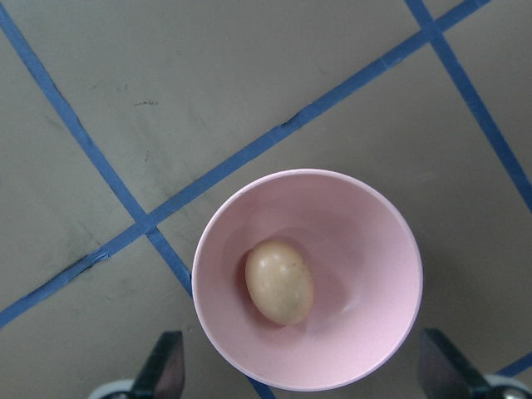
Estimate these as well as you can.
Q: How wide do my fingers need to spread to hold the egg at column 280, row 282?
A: That'd be about 4.5cm.
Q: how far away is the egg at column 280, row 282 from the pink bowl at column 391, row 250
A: roughly 7.2cm
